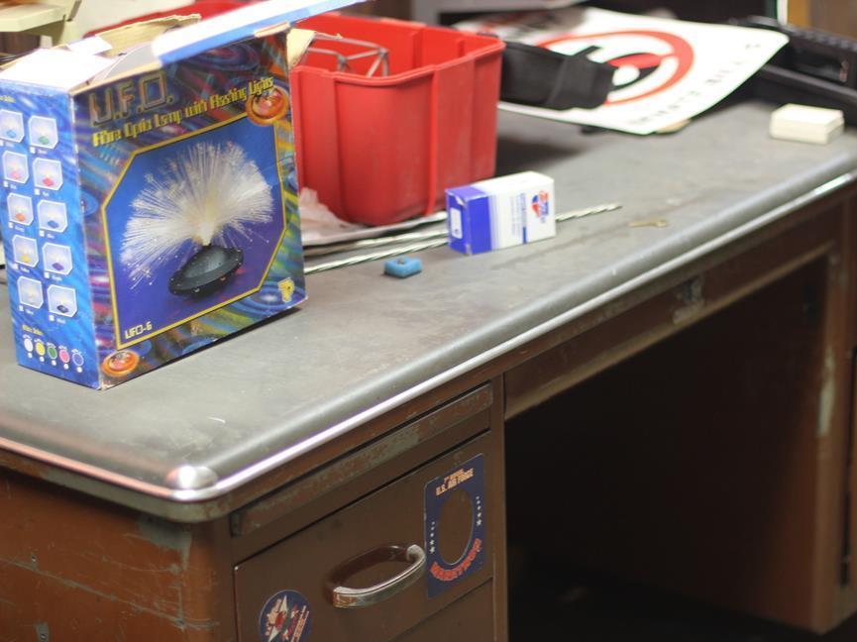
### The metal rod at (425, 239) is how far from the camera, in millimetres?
2599

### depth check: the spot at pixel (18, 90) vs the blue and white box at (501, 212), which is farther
blue and white box at (501, 212)

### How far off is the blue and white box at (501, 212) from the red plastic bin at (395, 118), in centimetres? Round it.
16

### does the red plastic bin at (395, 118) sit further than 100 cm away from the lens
yes

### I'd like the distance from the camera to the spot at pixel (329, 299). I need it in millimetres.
2421

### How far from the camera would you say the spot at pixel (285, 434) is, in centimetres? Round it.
212

